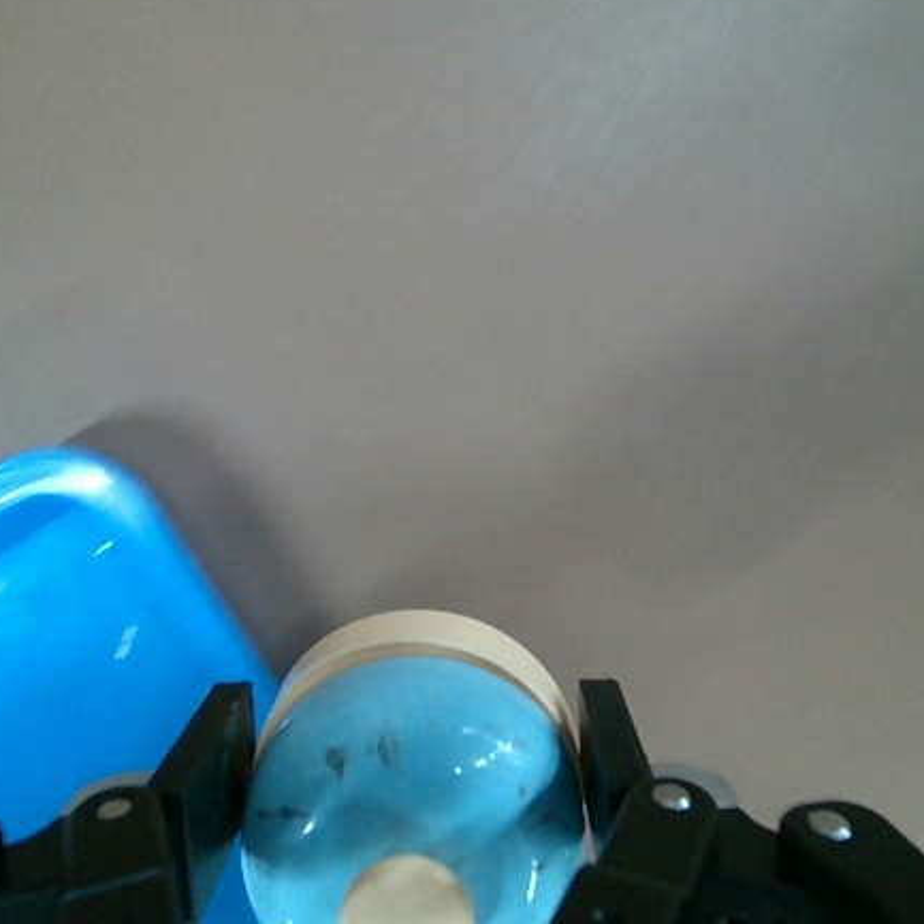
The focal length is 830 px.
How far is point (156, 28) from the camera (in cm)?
26.7
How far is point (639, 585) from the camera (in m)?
0.29
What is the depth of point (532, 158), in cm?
26.9
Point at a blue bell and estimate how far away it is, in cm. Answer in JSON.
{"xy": [410, 773], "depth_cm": 12.3}
